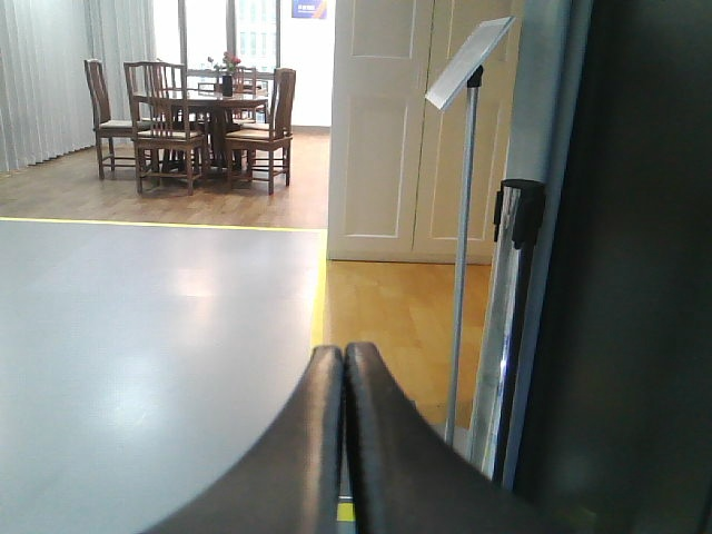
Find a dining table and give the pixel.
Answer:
(200,110)

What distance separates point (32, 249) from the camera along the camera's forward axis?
136.52 inches

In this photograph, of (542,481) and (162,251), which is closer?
(542,481)

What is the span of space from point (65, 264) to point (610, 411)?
3.12 m

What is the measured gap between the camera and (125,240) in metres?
3.60

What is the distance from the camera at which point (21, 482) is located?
151.1 cm

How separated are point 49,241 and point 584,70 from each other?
3589mm

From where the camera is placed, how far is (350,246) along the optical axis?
3.26 meters

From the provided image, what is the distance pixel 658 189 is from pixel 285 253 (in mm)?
2793

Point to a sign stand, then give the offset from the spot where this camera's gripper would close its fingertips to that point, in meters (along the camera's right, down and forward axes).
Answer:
(467, 67), offset (0.241, -0.382, 0.958)

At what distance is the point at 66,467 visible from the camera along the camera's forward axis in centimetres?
157.3

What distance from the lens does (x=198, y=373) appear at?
2.05 metres

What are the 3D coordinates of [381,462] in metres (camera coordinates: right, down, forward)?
(0.005, 0.029, 0.073)

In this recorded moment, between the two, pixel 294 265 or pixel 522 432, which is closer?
pixel 522 432

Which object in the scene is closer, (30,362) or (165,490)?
(165,490)

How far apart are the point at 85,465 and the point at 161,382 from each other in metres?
0.44

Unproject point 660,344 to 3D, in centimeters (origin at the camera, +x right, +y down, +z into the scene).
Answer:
(43.9, 13.7, 76.9)

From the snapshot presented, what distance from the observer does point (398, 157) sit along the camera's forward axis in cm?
306.9

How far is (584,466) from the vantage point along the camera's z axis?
84.9 cm
